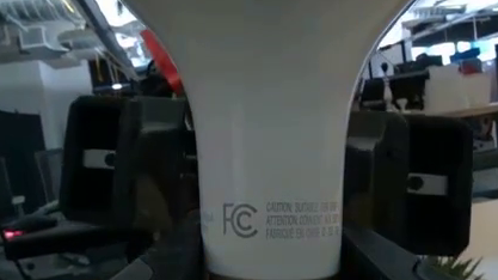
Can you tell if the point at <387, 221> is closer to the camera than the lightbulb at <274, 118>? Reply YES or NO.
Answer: NO
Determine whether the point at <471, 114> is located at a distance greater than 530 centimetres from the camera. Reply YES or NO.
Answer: NO
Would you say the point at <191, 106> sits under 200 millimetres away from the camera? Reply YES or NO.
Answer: YES
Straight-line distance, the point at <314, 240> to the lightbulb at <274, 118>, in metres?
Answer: 0.027 metres
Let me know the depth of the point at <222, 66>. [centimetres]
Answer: 7.9 centimetres
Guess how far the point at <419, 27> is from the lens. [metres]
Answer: 5.226 metres
